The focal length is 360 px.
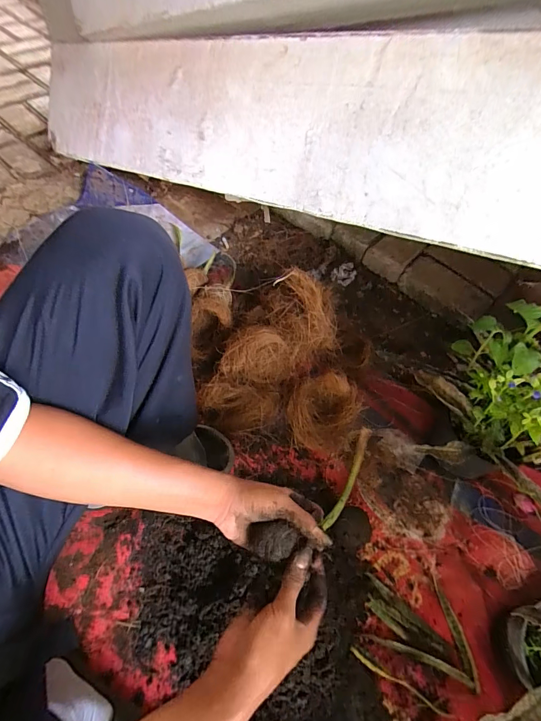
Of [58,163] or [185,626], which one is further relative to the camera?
[58,163]

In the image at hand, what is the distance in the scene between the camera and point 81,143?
2.895 feet

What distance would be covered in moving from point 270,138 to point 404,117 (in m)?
0.23

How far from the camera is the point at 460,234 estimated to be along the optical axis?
51.1 cm

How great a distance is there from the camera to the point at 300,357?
0.66 meters

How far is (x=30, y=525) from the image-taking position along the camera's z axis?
370 millimetres

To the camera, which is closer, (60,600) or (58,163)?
(60,600)

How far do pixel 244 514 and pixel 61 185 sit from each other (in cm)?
105.3

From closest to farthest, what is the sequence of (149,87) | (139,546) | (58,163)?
(139,546), (149,87), (58,163)

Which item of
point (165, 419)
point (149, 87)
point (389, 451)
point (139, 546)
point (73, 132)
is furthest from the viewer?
point (73, 132)

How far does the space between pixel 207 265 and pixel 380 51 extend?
49.4 centimetres

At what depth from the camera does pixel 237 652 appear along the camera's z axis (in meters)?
0.30

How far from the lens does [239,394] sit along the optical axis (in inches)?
24.73

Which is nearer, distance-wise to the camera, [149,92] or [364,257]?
[149,92]

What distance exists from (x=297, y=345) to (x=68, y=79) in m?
0.88

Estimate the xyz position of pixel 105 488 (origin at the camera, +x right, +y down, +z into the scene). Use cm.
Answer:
(-16.0, 12.4, 34.7)

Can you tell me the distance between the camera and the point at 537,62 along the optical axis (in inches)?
17.11

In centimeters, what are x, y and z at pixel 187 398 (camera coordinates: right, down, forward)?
(-11.4, 5.2, 49.3)

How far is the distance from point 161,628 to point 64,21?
1217 millimetres

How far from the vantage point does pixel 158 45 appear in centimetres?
69.4

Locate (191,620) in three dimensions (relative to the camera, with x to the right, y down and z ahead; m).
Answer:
(-0.113, 0.369, 0.508)

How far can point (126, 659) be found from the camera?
1.630 feet

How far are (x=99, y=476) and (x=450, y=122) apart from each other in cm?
62.1
